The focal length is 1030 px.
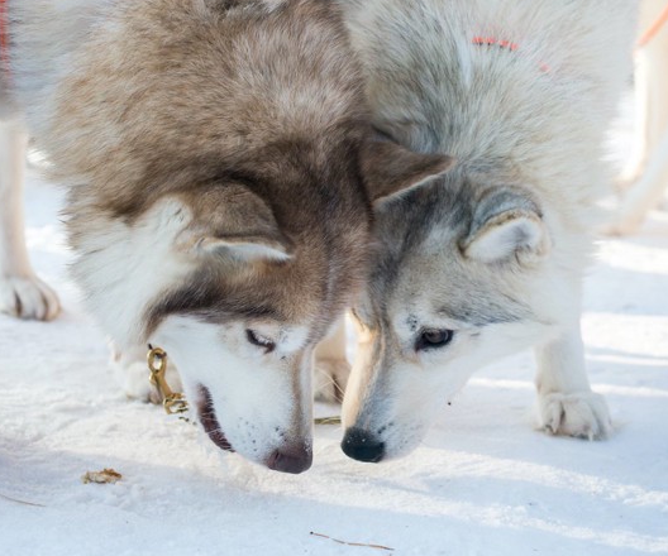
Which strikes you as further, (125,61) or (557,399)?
(557,399)

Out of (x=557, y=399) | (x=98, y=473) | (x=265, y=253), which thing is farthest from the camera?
(x=557, y=399)

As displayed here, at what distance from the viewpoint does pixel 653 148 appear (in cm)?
622

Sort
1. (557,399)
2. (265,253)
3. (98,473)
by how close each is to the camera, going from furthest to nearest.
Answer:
(557,399)
(98,473)
(265,253)

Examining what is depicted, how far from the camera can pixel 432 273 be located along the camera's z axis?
2.86 metres

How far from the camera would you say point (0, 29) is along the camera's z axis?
2630 millimetres

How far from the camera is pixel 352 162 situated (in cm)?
258

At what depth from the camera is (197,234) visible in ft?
7.37

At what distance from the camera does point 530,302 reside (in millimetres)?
3004

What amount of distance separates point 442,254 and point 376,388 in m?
0.44

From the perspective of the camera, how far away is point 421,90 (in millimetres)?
2944

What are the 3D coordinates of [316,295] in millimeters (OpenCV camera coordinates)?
(-42, 42, 2530)

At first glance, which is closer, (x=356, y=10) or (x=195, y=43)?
(x=195, y=43)

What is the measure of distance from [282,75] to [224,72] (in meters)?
0.15

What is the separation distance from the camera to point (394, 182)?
2.52m

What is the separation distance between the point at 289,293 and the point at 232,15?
68 centimetres

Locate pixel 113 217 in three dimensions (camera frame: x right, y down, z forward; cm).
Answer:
(-52, -14, 241)

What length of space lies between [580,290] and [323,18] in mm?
1199

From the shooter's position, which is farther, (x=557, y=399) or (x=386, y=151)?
(x=557, y=399)

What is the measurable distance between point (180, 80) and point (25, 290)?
203cm

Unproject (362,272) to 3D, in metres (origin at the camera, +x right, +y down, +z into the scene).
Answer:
(0.08, -0.02, 2.73)

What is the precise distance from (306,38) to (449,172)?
58 centimetres

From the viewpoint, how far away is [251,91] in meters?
2.40
